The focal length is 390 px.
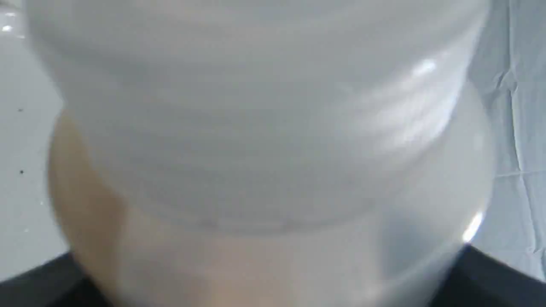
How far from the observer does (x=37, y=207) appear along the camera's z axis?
298mm

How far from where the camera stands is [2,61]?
295mm

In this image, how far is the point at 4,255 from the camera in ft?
0.889

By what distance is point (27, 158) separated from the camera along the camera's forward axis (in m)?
0.300

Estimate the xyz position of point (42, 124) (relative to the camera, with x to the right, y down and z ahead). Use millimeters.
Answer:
(-188, -5, 314)

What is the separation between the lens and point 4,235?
274 mm

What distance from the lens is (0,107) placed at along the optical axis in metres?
0.289

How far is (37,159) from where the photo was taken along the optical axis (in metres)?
0.304

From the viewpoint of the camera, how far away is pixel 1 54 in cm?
29.6

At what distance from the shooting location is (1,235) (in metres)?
0.273
